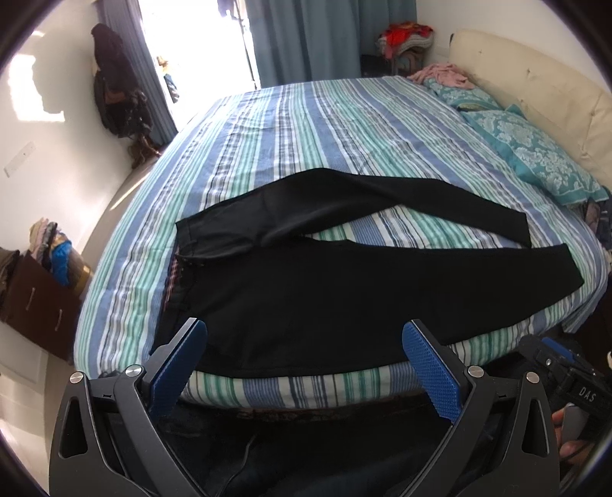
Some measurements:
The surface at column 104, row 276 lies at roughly 46 centimeters from the camera.
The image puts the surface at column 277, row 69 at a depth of 181 centimeters.
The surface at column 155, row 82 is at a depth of 166 centimeters.
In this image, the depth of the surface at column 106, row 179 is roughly 161 centimeters.
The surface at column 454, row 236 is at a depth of 41 centimeters.
